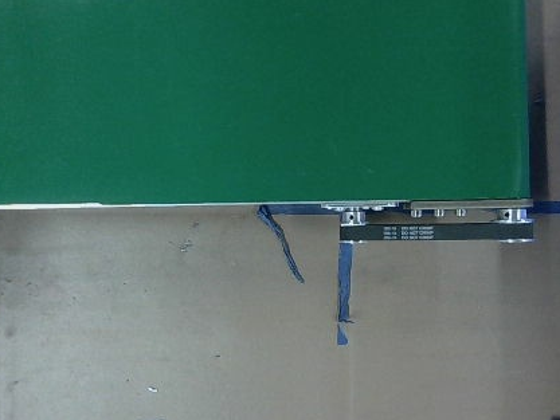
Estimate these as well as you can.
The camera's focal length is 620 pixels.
depth of the surface at column 539, row 301:
46.0 cm
distance from camera to the surface at column 220, row 53:
39.5 cm
the surface at column 539, row 301 to the surface at column 220, row 53 straight line:
29.3 cm
